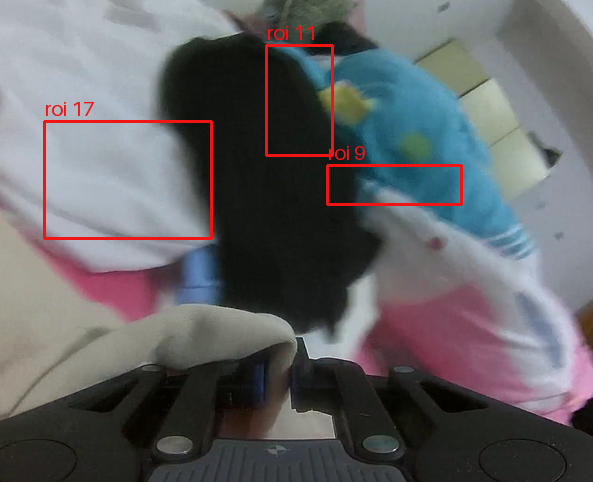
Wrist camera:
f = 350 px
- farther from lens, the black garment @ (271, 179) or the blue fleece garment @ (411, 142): The blue fleece garment.
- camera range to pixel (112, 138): 7 inches.
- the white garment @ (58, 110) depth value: 6 inches.
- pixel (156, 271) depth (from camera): 8 inches.
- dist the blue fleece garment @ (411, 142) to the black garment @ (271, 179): 13 inches.
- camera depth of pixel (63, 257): 6 inches.
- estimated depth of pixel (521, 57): 78 inches.
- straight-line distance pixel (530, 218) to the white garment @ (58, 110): 104 inches.
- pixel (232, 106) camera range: 9 inches.
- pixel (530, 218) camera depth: 82 inches.
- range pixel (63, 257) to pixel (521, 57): 117 inches.
